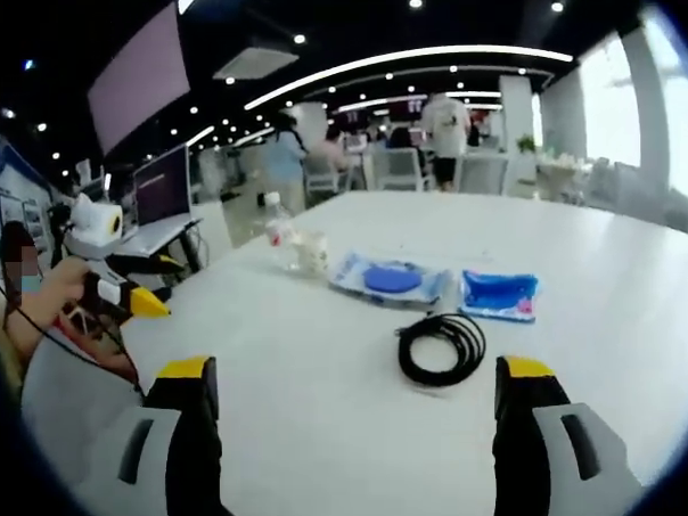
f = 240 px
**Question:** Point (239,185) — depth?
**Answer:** About 481.0 centimetres.

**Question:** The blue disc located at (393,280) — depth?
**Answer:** About 41.9 centimetres.

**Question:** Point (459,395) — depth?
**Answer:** About 20.9 centimetres.

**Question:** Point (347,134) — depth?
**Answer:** About 331.1 centimetres.

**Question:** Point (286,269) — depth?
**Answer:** About 55.0 centimetres.

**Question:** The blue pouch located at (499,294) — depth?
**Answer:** About 31.7 centimetres.

